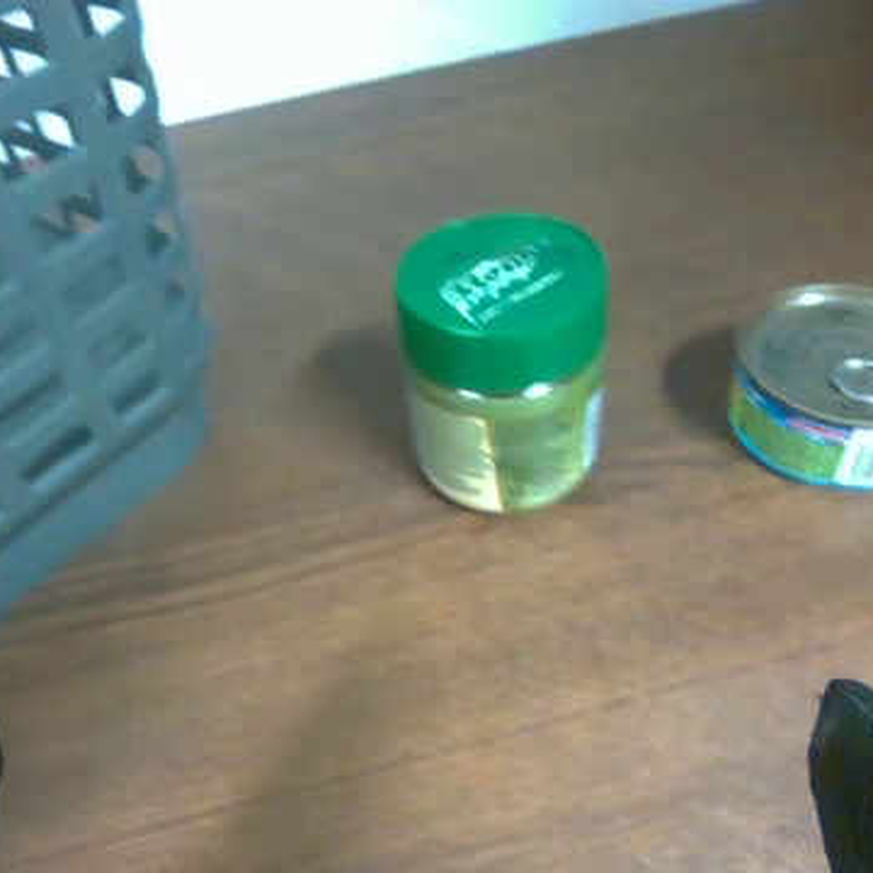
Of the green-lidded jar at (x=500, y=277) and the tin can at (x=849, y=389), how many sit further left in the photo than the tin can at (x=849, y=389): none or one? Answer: one
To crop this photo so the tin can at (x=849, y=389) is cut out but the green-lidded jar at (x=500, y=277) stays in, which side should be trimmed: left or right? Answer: right
